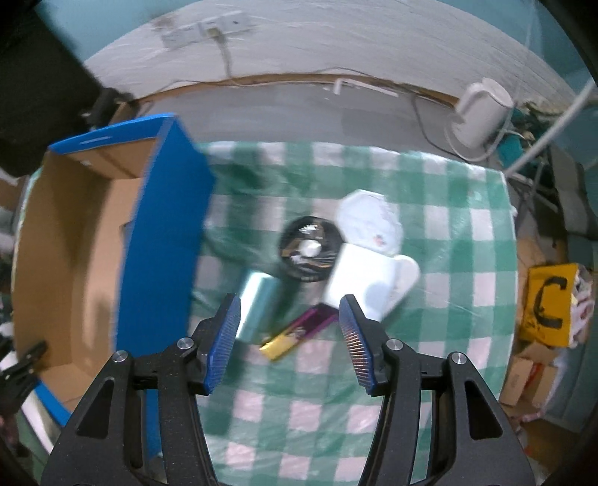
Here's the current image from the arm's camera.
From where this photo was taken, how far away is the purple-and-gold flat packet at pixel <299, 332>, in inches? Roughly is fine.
8 inches
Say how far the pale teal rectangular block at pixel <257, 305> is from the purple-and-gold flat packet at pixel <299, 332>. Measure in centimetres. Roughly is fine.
5 centimetres
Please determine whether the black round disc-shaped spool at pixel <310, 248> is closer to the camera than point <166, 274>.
no
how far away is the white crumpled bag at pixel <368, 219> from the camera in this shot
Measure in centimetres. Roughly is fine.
20 centimetres
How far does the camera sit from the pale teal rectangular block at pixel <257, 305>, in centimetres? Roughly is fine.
19 centimetres
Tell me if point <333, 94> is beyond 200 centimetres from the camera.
no
